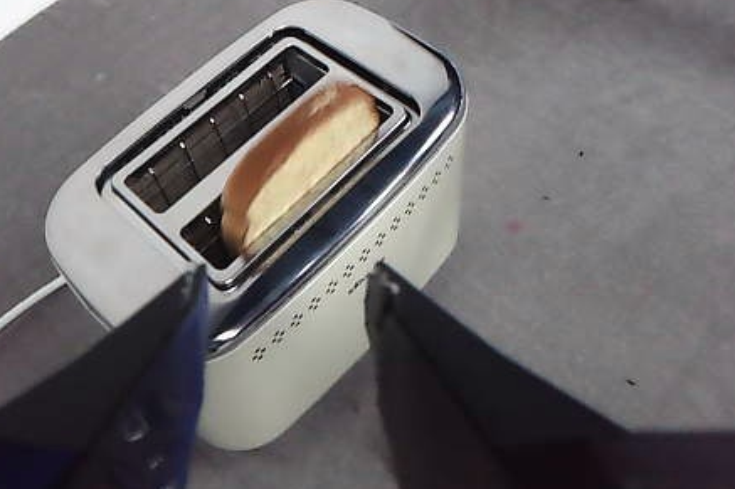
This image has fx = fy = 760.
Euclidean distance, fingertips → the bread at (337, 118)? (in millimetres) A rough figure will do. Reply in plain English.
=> approx 300 mm
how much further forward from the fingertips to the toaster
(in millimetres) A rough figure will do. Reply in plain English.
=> About 278 mm along the axis.
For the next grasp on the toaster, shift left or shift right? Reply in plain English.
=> Going by the photo, left.
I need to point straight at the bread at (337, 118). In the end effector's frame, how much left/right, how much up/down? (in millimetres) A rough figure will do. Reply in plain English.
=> Go 26 mm right and 67 mm down.
